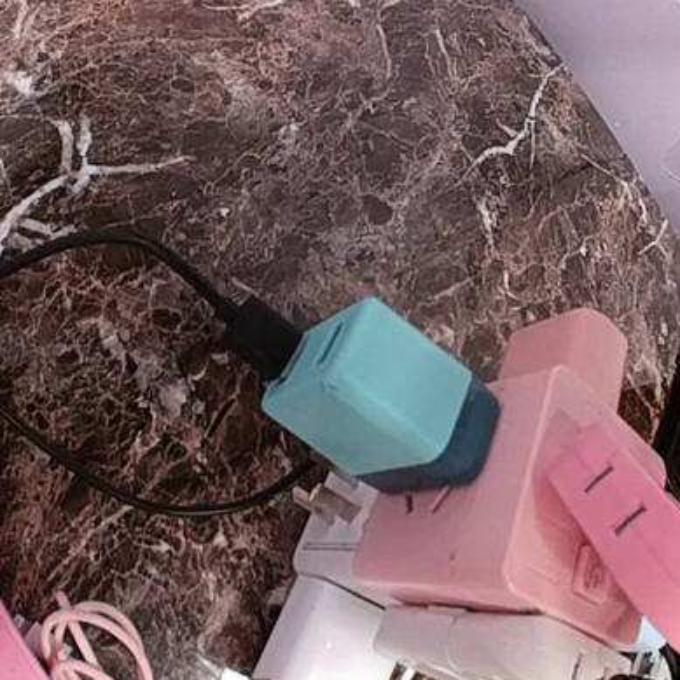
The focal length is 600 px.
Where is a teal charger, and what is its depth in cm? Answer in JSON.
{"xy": [367, 390], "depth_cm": 12.7}
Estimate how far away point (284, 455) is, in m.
0.219
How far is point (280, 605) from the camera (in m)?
0.205
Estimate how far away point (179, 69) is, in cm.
21.6
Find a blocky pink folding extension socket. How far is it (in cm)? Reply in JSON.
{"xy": [488, 546], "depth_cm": 12.8}
